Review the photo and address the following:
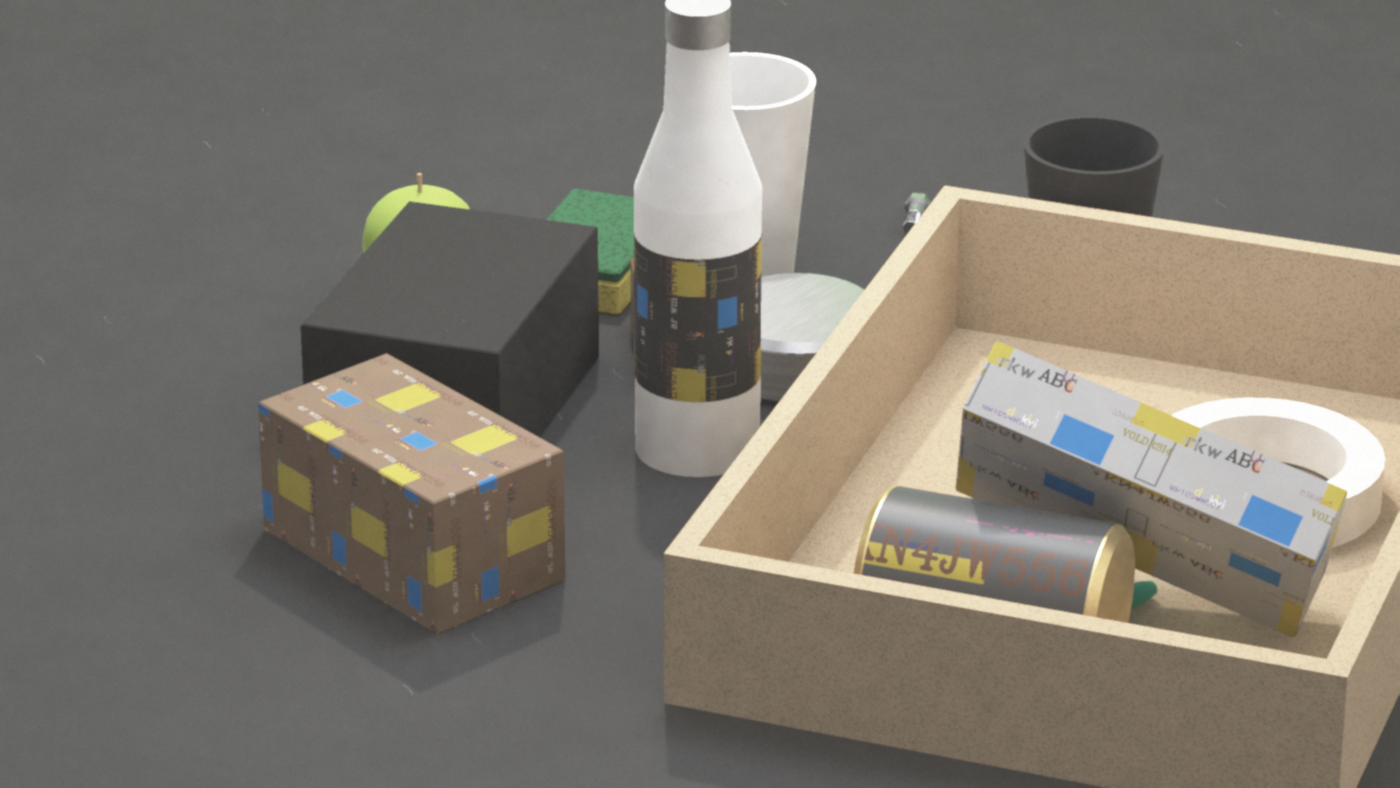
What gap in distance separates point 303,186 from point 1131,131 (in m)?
0.46

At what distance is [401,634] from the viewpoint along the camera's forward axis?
214.3cm

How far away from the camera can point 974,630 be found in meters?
2.02

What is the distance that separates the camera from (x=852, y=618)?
80.20 inches

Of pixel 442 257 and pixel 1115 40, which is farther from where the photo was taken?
pixel 1115 40

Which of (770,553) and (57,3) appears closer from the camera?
(770,553)

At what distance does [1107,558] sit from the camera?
81.08 inches

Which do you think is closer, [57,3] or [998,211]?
[998,211]

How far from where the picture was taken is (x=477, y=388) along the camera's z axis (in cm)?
224.2

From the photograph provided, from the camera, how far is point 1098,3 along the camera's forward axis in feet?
9.16

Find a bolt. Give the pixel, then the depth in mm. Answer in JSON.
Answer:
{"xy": [915, 209], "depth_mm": 2517}

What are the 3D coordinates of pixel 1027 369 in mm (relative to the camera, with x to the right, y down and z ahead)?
(143, -11, 2091)

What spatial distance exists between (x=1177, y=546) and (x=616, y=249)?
441mm

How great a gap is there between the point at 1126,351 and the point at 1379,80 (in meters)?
0.39

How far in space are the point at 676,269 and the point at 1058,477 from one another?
0.23 meters

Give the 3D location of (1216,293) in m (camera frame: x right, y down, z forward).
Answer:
(0.254, -0.049, 2.350)

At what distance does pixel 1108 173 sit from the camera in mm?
2365

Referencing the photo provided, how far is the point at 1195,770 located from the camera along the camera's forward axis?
2010 millimetres
